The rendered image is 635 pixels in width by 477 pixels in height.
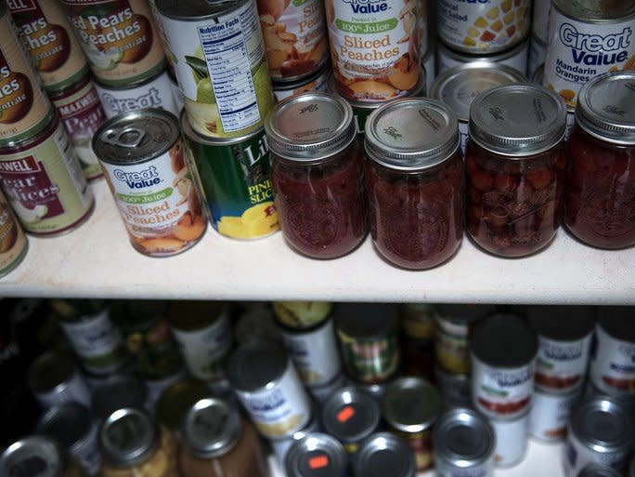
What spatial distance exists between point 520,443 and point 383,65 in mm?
771

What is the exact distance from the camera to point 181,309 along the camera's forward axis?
4.19 ft

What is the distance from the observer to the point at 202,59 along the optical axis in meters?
0.78

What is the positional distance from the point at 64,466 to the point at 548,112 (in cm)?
92

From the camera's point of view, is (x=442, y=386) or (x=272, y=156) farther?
(x=442, y=386)

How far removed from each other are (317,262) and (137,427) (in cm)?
51

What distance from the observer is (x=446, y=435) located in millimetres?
1187

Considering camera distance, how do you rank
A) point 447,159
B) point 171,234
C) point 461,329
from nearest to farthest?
point 447,159, point 171,234, point 461,329

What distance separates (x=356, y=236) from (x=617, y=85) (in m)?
0.35

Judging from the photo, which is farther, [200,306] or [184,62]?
[200,306]

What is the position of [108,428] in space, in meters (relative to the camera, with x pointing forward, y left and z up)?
(1.20, 0.36, -0.32)

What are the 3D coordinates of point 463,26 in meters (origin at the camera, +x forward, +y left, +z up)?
(0.91, -0.19, 0.28)

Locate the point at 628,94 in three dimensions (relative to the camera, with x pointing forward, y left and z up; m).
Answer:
(0.77, -0.34, 0.16)

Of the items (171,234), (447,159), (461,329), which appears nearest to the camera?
(447,159)

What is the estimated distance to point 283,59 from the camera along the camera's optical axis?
87 cm

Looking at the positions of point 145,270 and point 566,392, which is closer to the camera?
point 145,270

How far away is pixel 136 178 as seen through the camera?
86 cm

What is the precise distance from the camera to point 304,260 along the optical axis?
916 millimetres

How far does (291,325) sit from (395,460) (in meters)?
0.28

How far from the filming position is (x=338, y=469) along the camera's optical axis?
1177 mm

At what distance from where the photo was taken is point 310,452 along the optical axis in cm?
121

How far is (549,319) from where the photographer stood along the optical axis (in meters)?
1.17

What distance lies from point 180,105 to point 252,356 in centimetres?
48
